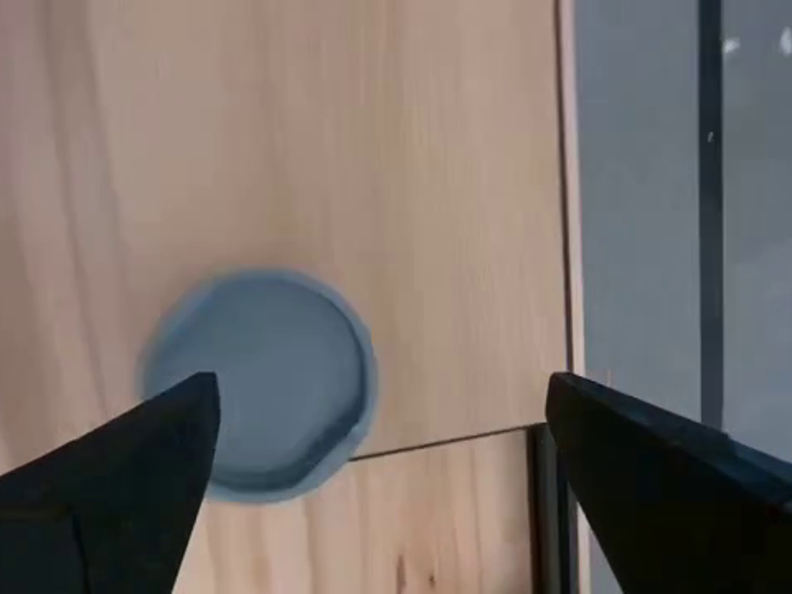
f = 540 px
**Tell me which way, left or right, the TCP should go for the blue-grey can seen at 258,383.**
My answer: left.

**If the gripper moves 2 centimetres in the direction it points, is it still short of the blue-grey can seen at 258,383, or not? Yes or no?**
yes

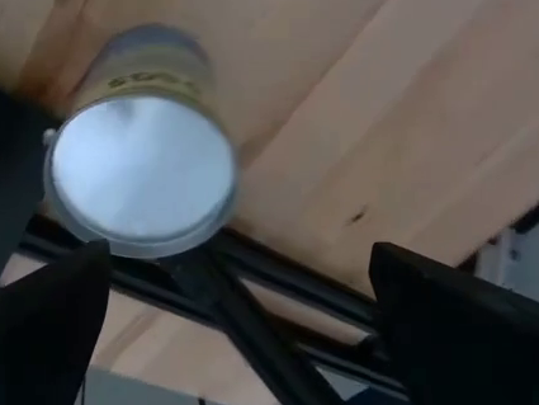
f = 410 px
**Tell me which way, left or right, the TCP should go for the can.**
My answer: left.

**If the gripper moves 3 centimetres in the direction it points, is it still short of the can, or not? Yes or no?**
yes

